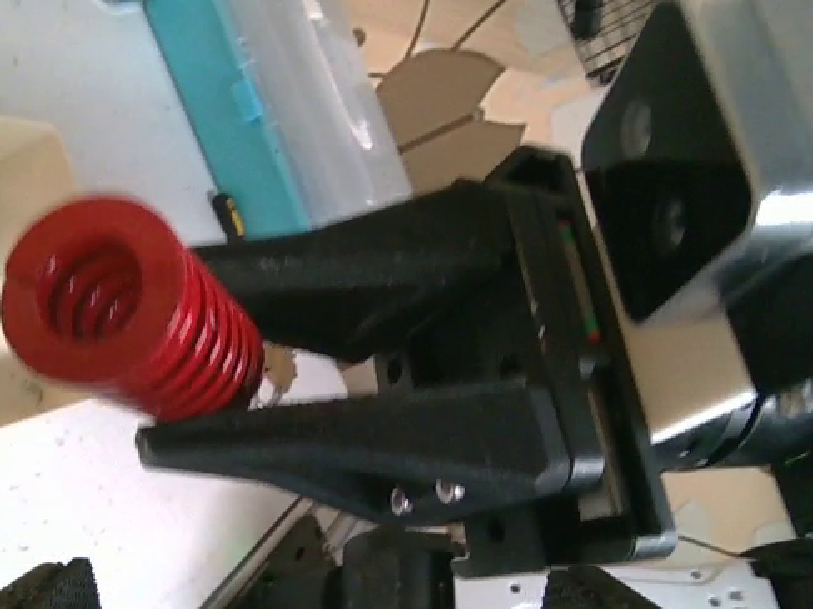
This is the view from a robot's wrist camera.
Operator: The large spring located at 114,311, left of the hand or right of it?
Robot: Left.
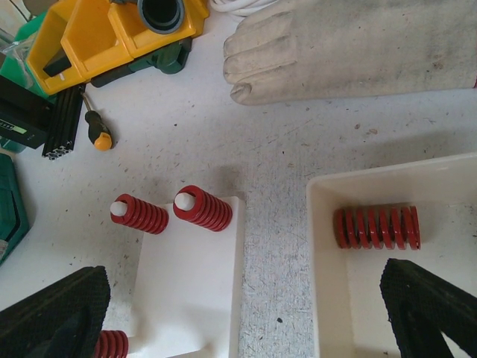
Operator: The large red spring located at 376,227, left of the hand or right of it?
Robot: Right.
